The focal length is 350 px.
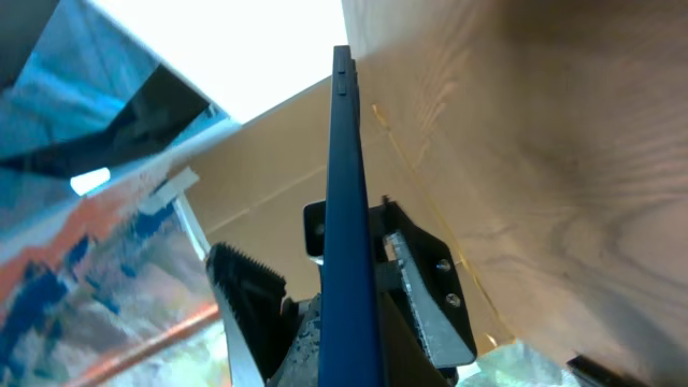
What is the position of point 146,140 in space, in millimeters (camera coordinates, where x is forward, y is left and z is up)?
(912, 509, 135)

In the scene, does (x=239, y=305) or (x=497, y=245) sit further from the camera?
(x=497, y=245)

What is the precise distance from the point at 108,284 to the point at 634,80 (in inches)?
43.00

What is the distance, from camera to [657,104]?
7.32 inches

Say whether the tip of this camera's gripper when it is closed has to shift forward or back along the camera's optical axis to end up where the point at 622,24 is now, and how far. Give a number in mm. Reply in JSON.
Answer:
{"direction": "forward", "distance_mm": 87}

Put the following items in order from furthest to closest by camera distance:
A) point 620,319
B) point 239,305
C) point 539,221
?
point 539,221 > point 620,319 > point 239,305

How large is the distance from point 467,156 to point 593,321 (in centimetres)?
24.3

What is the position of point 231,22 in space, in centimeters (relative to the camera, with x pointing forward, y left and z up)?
(62.2, 19.5, 30.4)

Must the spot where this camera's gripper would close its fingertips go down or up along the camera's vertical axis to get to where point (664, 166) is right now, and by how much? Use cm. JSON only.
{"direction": "up", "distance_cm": 5.0}

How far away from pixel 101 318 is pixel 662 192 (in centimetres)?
110.9

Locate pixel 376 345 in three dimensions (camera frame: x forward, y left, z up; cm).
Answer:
(6.1, -0.6, -2.7)

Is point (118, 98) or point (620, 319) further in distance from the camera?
point (118, 98)

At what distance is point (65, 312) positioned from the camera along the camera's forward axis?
2.947ft

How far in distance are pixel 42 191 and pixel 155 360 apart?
20.64 inches

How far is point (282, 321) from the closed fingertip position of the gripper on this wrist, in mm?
110

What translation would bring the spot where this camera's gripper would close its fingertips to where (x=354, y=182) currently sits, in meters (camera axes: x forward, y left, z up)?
(0.001, -0.004, 0.037)

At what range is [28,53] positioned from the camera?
561 mm

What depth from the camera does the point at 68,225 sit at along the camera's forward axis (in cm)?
93.9

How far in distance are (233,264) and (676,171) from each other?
0.809 feet

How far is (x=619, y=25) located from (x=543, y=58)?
0.217 ft

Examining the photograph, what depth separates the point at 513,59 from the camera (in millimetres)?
282

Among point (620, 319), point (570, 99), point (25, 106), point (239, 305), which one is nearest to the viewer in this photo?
point (239, 305)

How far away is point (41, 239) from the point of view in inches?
36.82

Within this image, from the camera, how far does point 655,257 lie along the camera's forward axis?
0.245 metres

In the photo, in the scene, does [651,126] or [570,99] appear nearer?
[651,126]

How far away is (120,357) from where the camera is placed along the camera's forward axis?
0.871 meters

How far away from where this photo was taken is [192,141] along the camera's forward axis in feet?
3.109
